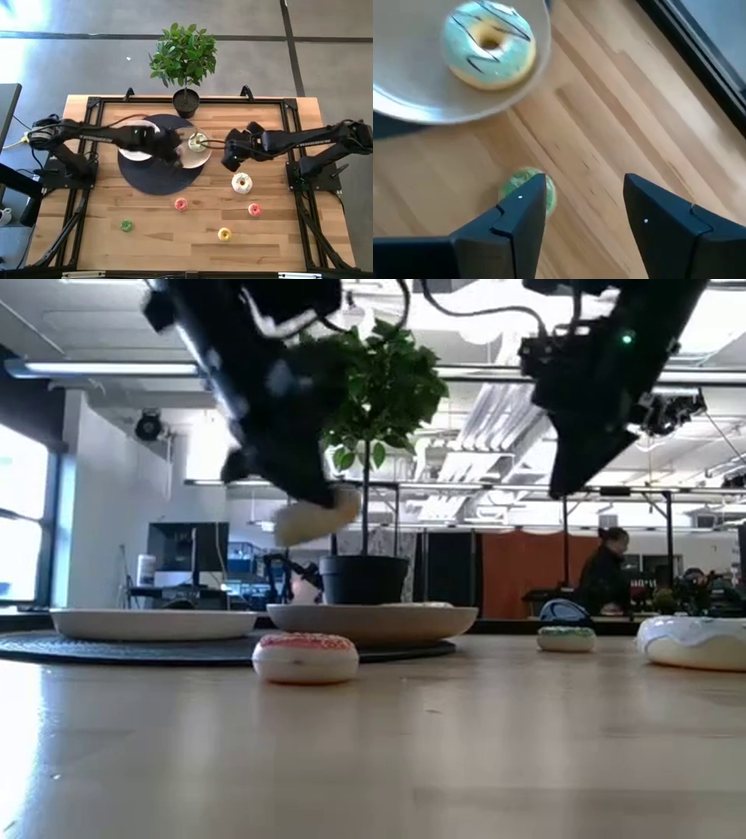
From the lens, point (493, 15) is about 23.3 cm away.
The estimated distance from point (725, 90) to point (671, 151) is 12.1 cm.
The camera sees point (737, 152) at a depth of 32.8 cm.
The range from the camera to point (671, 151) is 29.8 cm.
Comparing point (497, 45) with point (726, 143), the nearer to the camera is point (497, 45).
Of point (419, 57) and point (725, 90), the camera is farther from point (725, 90).
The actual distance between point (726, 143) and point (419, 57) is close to 37.1 cm.
